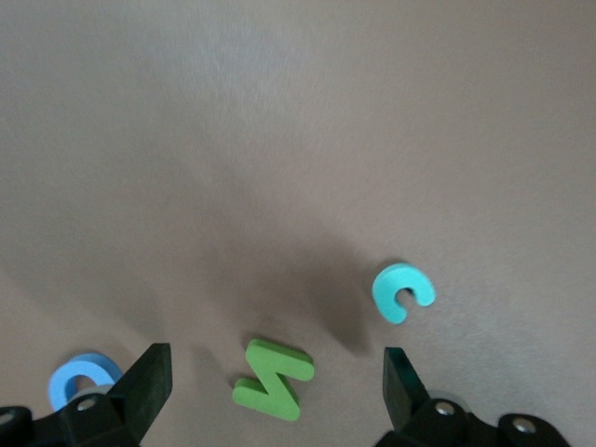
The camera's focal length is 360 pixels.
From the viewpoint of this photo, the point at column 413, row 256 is 6 inches away.
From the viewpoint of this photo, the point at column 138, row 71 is 6 inches away.
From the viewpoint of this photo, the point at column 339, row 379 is 7 inches away.
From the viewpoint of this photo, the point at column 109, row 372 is 7 inches away.
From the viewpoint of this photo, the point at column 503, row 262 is 6 inches away.
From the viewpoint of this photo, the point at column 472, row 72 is 6 inches away.
